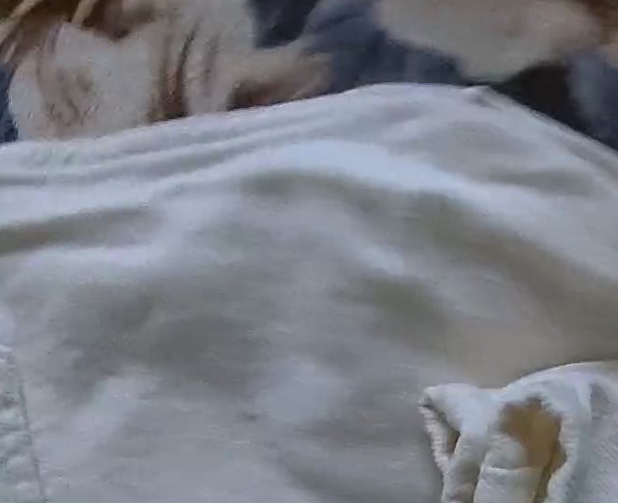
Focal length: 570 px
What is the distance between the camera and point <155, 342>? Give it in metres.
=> 0.196m
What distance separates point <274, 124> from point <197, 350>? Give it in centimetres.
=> 9.1cm
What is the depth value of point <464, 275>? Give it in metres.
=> 0.185m
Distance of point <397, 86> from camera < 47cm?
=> yes
